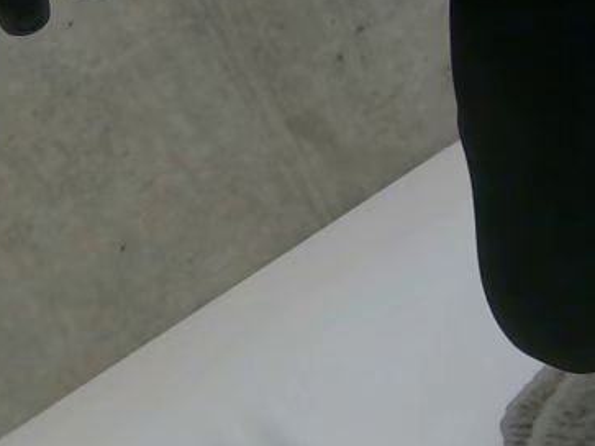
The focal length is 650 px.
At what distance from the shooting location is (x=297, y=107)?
70.4cm

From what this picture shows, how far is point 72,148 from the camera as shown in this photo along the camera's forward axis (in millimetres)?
623

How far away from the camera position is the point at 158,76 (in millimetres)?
646

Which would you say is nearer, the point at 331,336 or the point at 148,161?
the point at 331,336

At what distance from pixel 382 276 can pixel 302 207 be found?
0.592 ft

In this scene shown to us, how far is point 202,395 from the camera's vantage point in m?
0.529

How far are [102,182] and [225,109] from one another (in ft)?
0.492

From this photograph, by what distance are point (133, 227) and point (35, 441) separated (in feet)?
0.751

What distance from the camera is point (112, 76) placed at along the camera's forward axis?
2.067 feet

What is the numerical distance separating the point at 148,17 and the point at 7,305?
0.324m

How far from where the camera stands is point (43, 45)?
60.4cm

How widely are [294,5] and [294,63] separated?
6.0cm

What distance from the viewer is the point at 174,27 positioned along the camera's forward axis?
0.648m

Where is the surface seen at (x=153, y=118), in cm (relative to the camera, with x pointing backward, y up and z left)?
(-64.9, 10.7, 14.8)

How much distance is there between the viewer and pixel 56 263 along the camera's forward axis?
2.060 ft

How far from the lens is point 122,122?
638 millimetres

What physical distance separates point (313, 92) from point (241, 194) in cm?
13.6

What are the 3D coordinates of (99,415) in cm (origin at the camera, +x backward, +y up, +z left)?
(-56.7, -17.6, 18.1)

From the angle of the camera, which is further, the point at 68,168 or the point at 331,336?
the point at 68,168

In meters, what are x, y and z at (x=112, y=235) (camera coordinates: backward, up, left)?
(-0.645, -0.013, 0.191)

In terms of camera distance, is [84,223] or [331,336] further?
[84,223]
